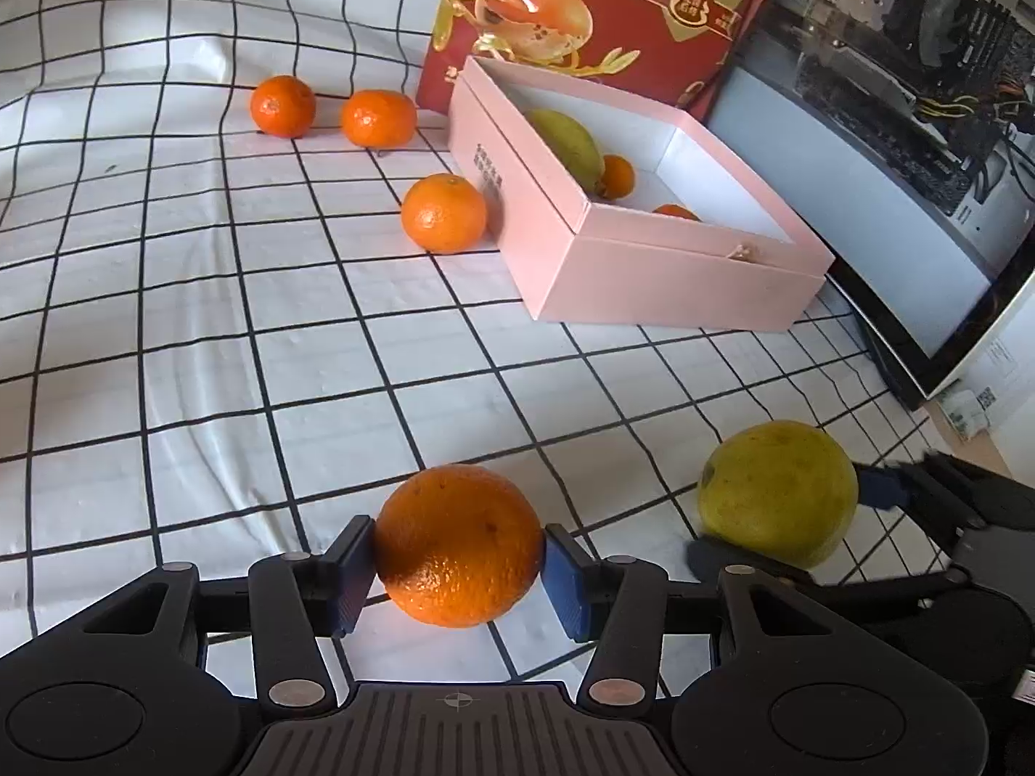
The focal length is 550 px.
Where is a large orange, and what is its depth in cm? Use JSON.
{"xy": [456, 533], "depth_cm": 12.8}
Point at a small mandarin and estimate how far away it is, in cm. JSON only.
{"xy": [282, 107], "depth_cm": 29.2}
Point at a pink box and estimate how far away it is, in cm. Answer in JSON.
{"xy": [581, 258], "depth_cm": 22.8}
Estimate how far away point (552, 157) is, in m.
0.227
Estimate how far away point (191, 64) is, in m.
0.274
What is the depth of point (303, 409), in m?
0.195
